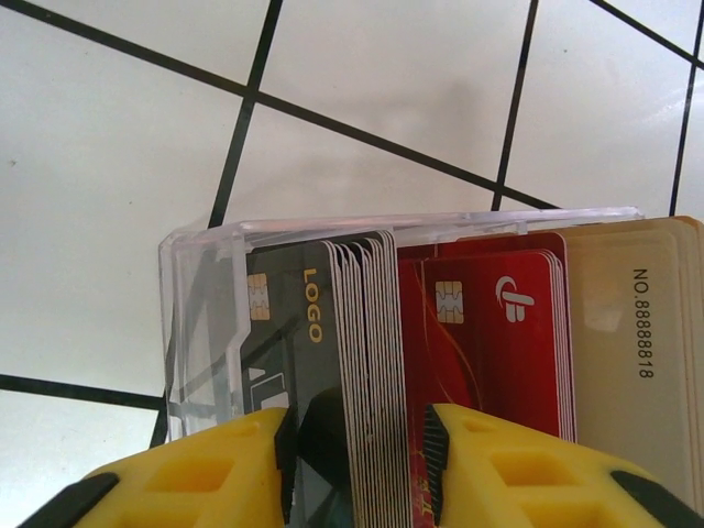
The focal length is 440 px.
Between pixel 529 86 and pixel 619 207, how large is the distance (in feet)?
0.23

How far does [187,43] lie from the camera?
0.13 metres

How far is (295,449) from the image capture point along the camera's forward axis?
0.296ft

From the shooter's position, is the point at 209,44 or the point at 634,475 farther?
the point at 209,44

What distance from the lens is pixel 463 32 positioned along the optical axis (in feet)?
0.55

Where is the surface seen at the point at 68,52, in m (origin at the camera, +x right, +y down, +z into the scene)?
(-0.080, -0.061, 0.122)

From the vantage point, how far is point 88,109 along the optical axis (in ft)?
0.41

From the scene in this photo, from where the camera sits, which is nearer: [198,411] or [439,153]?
[198,411]

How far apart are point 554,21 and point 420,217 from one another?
0.361ft

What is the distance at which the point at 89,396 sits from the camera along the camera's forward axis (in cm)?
12.2

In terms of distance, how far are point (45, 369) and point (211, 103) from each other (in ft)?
0.30

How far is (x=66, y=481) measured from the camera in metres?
0.12

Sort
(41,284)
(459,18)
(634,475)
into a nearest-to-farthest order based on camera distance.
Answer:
(634,475)
(41,284)
(459,18)

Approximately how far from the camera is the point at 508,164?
6.86 inches

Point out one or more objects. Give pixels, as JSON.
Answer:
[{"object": "box", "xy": [198, 286]}]

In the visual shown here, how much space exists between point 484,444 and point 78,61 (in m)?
0.14

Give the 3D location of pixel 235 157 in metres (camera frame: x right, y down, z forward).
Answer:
(-0.037, -0.035, 0.137)

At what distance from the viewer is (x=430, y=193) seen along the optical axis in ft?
0.53
